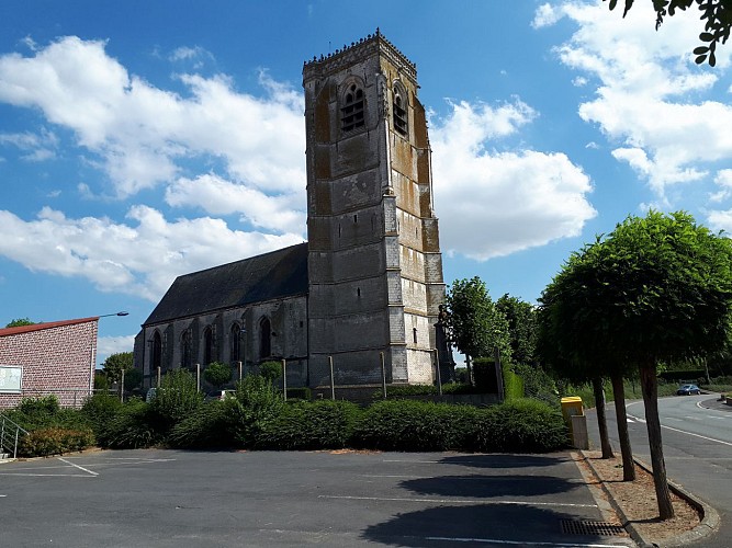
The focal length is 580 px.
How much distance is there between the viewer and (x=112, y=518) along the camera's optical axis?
8609mm

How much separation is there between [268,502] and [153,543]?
115 inches

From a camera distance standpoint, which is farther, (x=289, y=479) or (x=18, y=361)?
(x=18, y=361)

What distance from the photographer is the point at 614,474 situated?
39.7 ft

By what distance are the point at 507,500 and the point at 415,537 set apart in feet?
9.66

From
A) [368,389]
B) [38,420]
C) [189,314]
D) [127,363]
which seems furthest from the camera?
[127,363]

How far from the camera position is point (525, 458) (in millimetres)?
15383

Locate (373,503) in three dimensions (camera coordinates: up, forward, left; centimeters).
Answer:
(-379, 955, -13)

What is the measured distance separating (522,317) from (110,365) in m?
40.4

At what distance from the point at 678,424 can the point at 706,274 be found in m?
20.5

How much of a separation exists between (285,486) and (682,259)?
27.2 ft

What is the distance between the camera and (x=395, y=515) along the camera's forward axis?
8594mm

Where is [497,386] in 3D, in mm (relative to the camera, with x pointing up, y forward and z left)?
(-4424, 22781, -5180)

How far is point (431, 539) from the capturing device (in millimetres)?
7145

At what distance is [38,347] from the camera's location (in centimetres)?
2333

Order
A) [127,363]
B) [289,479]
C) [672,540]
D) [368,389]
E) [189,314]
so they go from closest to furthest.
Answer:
[672,540], [289,479], [368,389], [189,314], [127,363]

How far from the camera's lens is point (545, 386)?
113 feet

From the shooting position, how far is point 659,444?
828 cm

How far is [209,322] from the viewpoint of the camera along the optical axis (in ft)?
164

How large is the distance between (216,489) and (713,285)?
933cm

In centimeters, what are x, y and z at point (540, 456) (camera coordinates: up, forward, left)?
(-497, 1577, -475)

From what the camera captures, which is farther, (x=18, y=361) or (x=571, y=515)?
(x=18, y=361)

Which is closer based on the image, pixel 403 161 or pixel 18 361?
pixel 18 361
